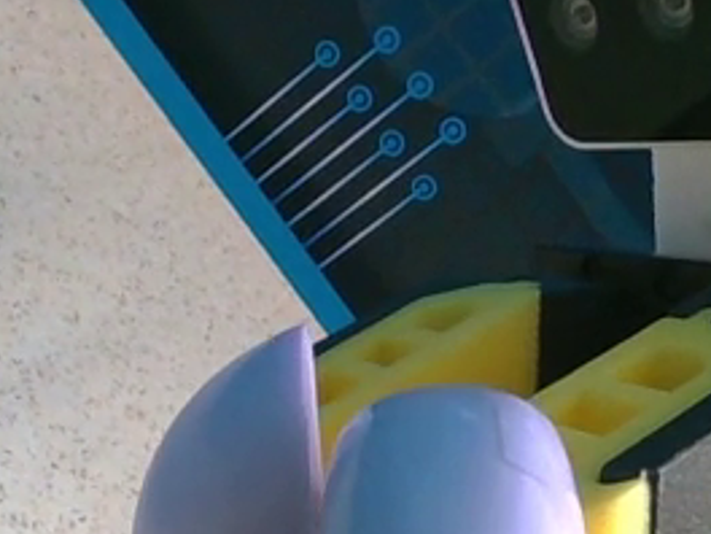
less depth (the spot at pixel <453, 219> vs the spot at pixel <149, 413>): spot at pixel <149, 413>
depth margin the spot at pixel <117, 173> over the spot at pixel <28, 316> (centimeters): 12.6
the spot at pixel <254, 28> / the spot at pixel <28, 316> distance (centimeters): 32.4
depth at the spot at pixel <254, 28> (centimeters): 72.9
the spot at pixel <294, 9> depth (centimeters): 71.6
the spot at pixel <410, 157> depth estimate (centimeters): 70.9
